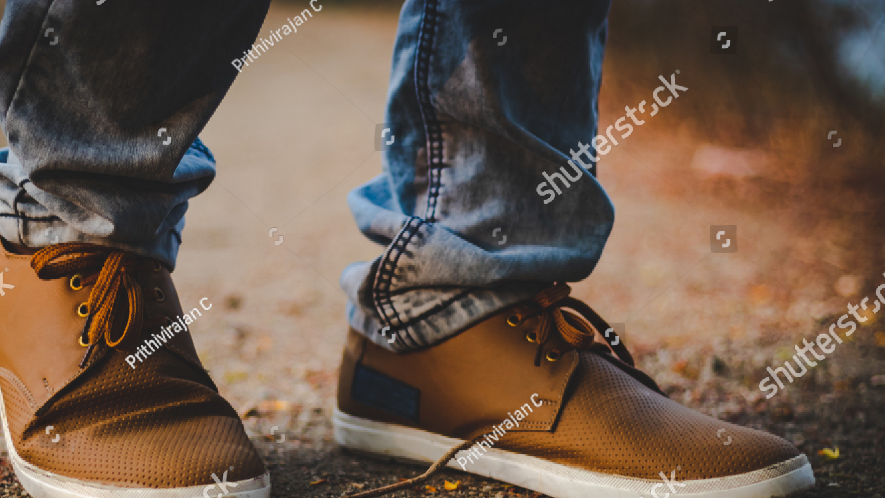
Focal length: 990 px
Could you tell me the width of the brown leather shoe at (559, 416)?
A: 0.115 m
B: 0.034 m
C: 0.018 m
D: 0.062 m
A
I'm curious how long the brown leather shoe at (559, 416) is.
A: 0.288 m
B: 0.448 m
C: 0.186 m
A
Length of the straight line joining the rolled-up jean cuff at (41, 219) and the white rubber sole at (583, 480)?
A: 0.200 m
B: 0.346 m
B
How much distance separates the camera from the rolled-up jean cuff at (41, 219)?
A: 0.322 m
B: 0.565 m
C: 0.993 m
B
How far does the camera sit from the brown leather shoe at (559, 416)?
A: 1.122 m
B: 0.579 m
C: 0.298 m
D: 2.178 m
B
